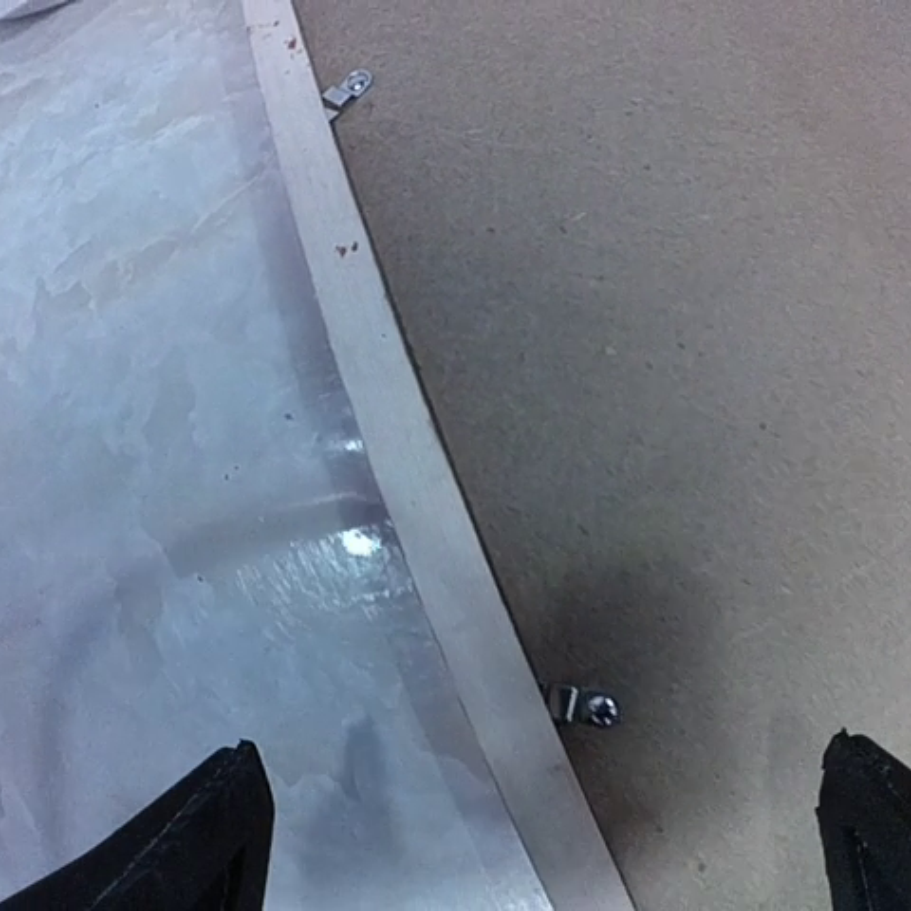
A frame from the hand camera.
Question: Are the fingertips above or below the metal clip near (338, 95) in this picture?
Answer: below

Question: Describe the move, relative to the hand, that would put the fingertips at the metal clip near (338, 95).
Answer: 6cm left; 11cm up; 13cm forward

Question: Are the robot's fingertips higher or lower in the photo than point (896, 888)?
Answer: higher

